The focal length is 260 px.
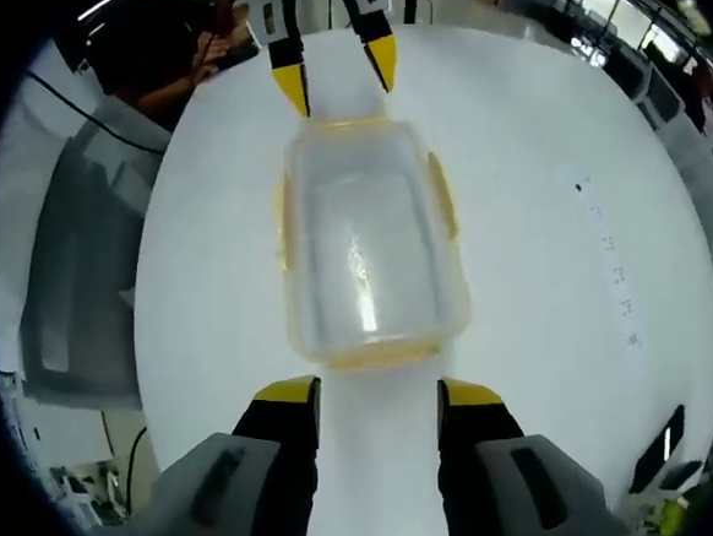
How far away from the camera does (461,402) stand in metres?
0.082

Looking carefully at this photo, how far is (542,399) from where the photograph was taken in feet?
0.564

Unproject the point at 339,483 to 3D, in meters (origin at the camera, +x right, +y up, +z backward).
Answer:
(-0.019, -0.189, -0.170)

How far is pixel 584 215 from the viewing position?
0.219 m

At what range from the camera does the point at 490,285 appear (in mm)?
210

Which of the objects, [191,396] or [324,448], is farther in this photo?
[191,396]

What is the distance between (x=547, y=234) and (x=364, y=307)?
203 millimetres

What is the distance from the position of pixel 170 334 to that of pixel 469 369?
0.300m

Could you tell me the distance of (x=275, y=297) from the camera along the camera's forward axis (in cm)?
22.6

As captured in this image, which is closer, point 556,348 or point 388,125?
point 556,348

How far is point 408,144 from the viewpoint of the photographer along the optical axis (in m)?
0.263

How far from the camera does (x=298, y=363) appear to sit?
8.14 inches

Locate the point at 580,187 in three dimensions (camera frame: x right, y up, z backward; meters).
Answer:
(0.286, 0.106, -0.230)

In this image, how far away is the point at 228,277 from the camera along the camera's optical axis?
9.30 inches

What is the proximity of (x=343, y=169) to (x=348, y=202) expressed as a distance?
1.66 inches

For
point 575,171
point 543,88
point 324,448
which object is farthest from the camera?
point 543,88

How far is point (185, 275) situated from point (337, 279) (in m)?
0.174

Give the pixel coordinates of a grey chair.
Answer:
(82, 263)

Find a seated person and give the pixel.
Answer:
[168, 30]
